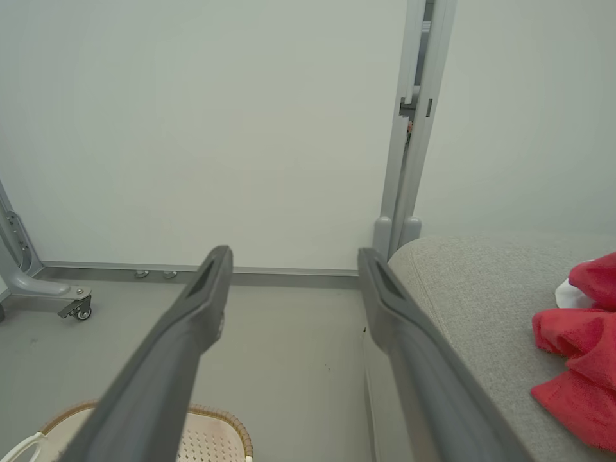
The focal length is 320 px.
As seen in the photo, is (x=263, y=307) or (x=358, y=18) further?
(x=263, y=307)

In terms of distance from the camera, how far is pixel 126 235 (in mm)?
772

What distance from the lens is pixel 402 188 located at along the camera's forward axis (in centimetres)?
71.4

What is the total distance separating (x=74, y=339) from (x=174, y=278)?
28.0 centimetres

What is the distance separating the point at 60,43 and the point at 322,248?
69.8cm

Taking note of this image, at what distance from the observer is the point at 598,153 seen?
66.2 cm

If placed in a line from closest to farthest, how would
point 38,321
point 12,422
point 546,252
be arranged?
point 546,252 → point 12,422 → point 38,321

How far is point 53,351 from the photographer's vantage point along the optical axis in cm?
64.9

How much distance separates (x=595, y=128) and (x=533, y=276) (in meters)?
0.498

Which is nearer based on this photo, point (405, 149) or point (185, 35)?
point (185, 35)

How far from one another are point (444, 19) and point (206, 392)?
807mm

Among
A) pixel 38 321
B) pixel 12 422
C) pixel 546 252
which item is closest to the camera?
pixel 546 252

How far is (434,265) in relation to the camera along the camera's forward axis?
40.8cm

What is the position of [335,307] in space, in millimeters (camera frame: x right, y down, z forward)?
(68, 192, 792)

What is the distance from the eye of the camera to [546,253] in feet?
1.280

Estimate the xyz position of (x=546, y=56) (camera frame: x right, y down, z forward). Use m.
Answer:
(0.430, -0.315, 0.579)

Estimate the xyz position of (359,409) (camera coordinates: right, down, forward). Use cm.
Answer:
(9.2, 32.0, 57.0)

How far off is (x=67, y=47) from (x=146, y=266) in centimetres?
52.4

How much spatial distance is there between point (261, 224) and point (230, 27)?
41.0 centimetres

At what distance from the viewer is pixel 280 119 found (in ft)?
2.094

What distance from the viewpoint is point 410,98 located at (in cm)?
62.5

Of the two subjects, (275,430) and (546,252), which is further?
(275,430)

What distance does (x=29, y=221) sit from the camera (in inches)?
29.61
